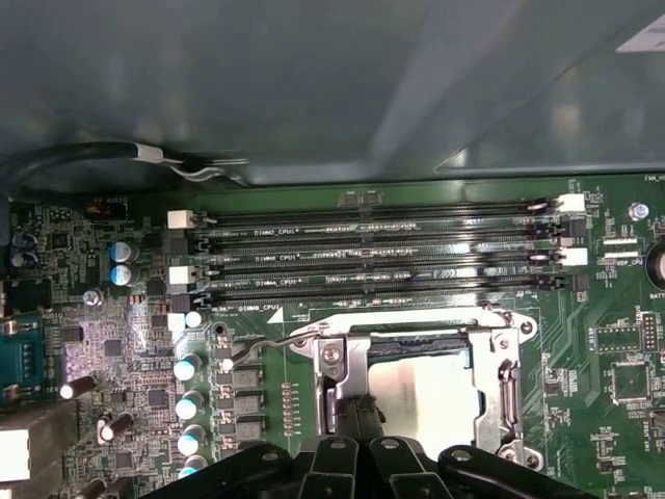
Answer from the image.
How far does the camera sit from the spot at pixel (402, 396)? (Unit: centimetres) Roughly is fine.
Answer:
16 cm
How far does the camera sit from the cpu at (431, 389)? (Unit: centimetres) Roughly is fine.
Answer:
16 cm
How far does the camera sit from the motherboard socket at (506, 365)? (Unit: centimetres) Roughly is fine.
Answer:
17 cm
